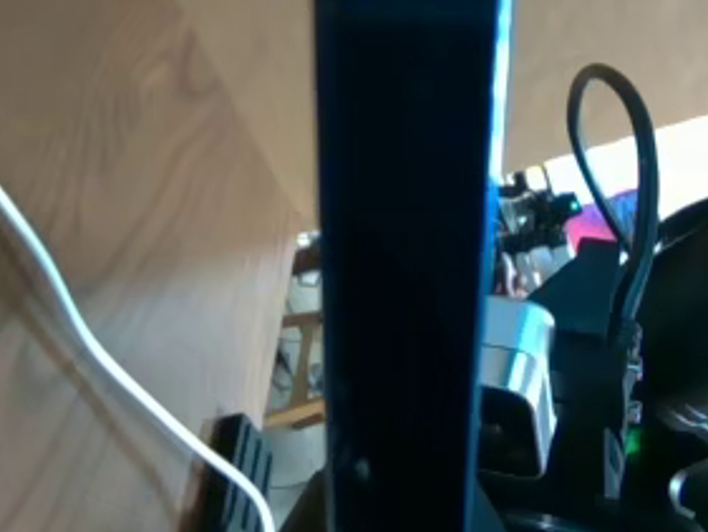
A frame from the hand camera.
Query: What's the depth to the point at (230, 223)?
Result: Approx. 32.2in
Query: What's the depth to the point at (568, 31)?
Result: Approx. 31.1in
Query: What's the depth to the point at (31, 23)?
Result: Approx. 23.2in
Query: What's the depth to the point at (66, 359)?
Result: Approx. 20.9in
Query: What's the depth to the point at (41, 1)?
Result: Approx. 24.1in
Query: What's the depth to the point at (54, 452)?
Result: Approx. 19.7in
